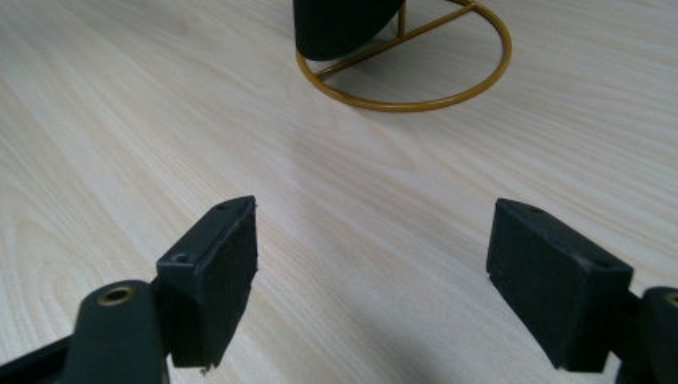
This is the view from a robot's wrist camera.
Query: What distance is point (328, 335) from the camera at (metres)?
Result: Approximately 0.147 m
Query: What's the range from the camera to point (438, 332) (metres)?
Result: Approximately 0.144 m
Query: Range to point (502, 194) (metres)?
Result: Approximately 0.180 m
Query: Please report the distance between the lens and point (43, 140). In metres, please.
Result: Approximately 0.235 m
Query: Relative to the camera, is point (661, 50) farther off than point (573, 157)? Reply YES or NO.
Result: YES
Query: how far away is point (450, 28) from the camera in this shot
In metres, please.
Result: Approximately 0.272 m
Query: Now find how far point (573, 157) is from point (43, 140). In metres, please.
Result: Approximately 0.333 m
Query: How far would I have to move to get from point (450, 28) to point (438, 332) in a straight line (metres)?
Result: Approximately 0.232 m
